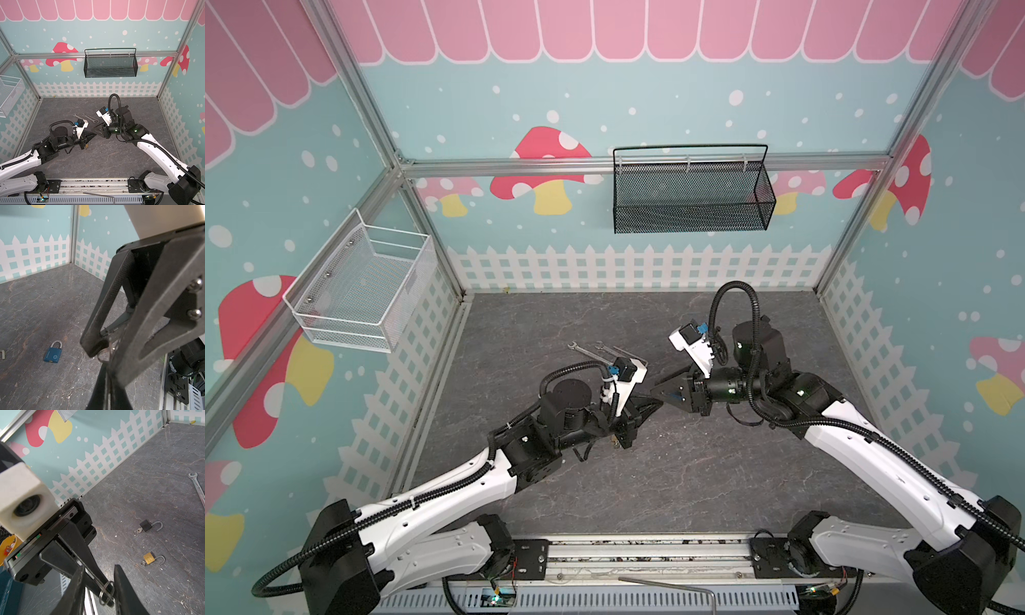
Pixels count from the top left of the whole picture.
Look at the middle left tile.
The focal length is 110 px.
What's the blue padlock @ x=53, y=355's width?
Options: 31.7 centimetres | 15.7 centimetres | 3.9 centimetres | 7.8 centimetres
3.9 centimetres
Give an estimate of the overall length of the blue padlock @ x=53, y=355.
Options: 4.5 centimetres | 6.7 centimetres
6.7 centimetres
Tell me how far into the scene the blue padlock @ x=53, y=355 sits, measured from the camera.
Options: 15.3 centimetres | 32.3 centimetres
32.3 centimetres
